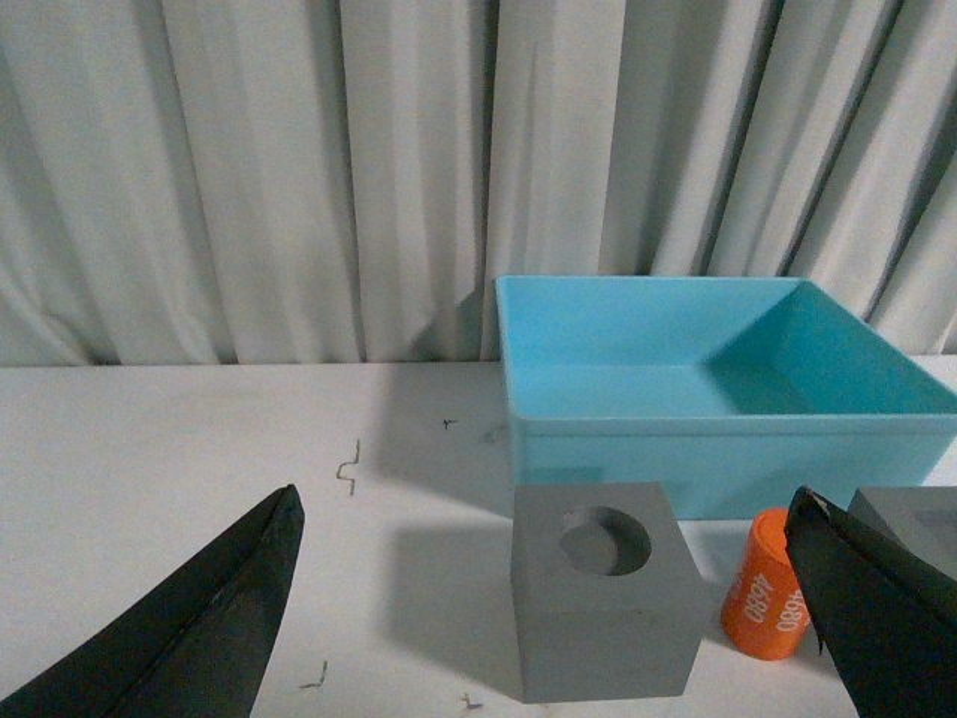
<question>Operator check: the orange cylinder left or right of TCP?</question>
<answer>right</answer>
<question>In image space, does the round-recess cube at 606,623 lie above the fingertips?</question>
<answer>no</answer>
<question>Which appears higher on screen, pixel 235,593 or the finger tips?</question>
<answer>the finger tips</answer>
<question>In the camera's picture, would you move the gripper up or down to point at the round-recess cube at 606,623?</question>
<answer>down</answer>
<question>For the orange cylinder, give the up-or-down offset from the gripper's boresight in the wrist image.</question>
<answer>20.0 cm down</answer>
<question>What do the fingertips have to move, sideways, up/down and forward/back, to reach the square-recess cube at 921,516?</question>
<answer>23.9 cm right, 16.7 cm down and 16.6 cm forward</answer>
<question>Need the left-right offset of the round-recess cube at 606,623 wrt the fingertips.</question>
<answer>5.4 cm right</answer>
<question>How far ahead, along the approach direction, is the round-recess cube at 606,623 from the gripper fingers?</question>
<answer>11.3 cm</answer>
